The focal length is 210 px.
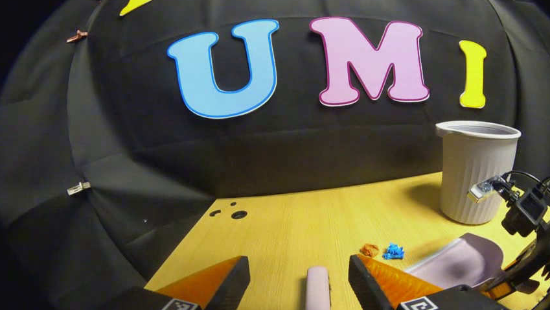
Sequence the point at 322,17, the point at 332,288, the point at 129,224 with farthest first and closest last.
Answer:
the point at 129,224 → the point at 322,17 → the point at 332,288

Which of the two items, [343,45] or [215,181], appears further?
[215,181]

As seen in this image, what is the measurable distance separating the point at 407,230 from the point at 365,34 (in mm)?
585

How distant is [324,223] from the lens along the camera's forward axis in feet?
1.59

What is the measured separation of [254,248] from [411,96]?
2.014 feet

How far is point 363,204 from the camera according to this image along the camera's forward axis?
53.0 cm

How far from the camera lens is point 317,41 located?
46.5cm

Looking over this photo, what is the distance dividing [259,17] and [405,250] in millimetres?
732

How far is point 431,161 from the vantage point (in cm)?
54.8

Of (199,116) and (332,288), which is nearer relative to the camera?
(332,288)

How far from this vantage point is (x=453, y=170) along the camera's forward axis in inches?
12.99

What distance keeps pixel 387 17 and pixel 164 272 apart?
0.95m

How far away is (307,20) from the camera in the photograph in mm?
448

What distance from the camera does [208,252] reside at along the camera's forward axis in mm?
420

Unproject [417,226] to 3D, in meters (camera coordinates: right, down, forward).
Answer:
(0.329, 0.186, 0.373)

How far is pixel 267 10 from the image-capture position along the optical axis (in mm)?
448

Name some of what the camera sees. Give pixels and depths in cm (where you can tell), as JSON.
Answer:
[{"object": "bin", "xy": [476, 171]}, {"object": "table", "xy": [285, 226], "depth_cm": 50.1}, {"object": "orange scrap", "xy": [369, 249], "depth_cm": 34.2}]

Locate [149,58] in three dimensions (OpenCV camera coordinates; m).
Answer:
(-0.396, -0.341, 0.493)
